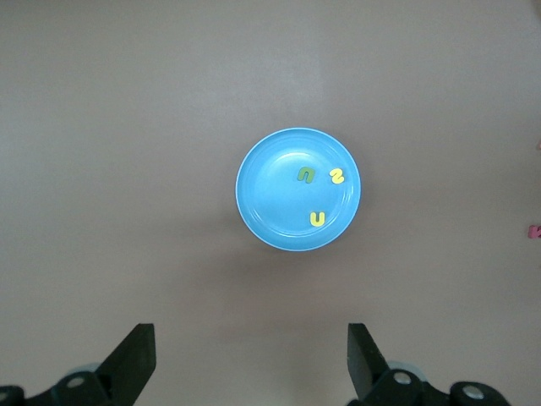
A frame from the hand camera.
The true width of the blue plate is 197 millimeters.
